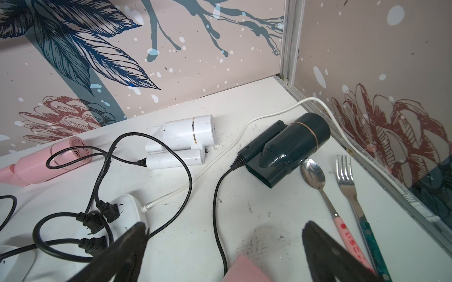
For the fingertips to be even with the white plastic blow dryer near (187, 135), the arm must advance 243 millimetres.
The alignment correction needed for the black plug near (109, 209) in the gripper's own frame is 193 millimetres to the left and 127 millimetres down.
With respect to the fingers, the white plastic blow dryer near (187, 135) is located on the left.
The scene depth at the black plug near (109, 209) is 262 millimetres.
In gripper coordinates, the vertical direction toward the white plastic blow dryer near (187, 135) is down.
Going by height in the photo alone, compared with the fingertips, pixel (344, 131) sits higher.
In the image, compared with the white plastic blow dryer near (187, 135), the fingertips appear lower.
